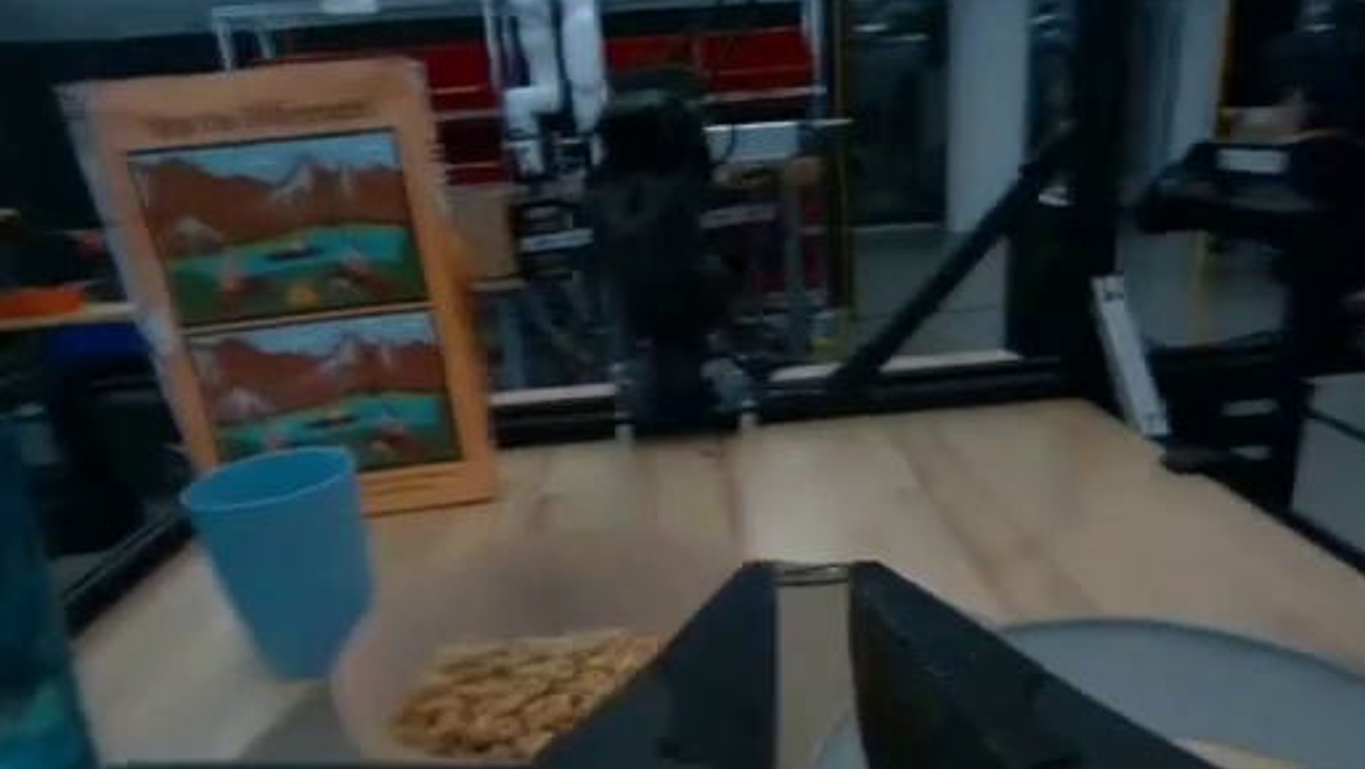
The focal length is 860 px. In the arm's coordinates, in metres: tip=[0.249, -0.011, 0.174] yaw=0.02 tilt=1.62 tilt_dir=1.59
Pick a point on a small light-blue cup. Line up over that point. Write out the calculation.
Small light-blue cup: at (274, 505)
Spot straight below the gripper: below the picture
Gap right in the picture ≈ -0.239 m
Gap up in the picture ≈ 0.275 m
Picture right, in the arm's axes = (cos(yaw), sin(yaw)) = (cos(0.02), sin(0.02)) = (1.000, 0.020)
Picture up, in the arm's axes = (-sin(yaw), cos(yaw)) = (-0.020, 1.000)
Move = gap right × picture right + gap up × picture up = -0.239 × (1.000, 0.020) + 0.275 × (-0.020, 1.000) = (-0.244, 0.270) m
New position = tip + move = (0.249, -0.011) + (-0.244, 0.270) = (0.005, 0.259) m
Length of the move = √((-0.244)² + 0.270²) = 0.364 m
Already lined up (within 0.02 m)? 0.364 ≥ 0.02, so no
